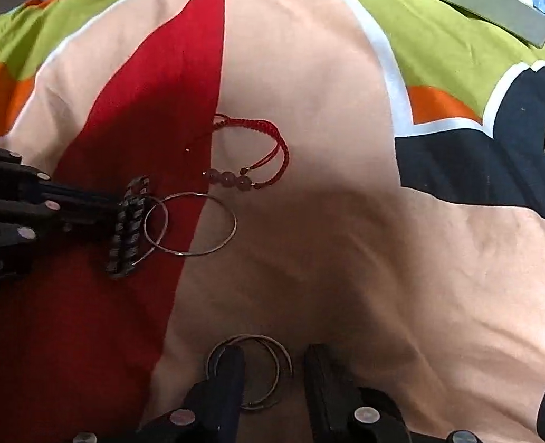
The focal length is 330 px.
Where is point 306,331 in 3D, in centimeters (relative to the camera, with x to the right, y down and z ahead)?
(1.4, 4.4, 12.5)

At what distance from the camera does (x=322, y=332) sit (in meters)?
0.123

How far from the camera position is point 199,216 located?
15.7cm

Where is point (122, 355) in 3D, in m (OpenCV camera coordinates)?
(-0.067, 0.057, 0.124)

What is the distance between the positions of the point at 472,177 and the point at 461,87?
60 millimetres

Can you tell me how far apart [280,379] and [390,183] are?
10.7 cm

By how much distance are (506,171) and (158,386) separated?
0.655 ft

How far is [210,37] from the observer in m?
0.201

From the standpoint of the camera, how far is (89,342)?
122 millimetres

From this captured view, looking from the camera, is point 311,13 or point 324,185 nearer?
point 324,185

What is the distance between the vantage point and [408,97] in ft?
0.537

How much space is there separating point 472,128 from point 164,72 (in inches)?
7.50

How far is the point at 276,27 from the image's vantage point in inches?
7.71

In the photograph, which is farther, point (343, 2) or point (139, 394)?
point (343, 2)

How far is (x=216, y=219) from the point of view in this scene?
156mm

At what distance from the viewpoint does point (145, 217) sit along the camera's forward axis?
15.0 centimetres

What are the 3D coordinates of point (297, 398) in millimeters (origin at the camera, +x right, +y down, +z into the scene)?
(10, 67, 110)

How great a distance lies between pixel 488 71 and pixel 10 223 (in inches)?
10.50

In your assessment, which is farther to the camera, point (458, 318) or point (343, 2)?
point (343, 2)

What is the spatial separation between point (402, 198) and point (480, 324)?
7.2 centimetres

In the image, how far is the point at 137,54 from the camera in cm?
19.8
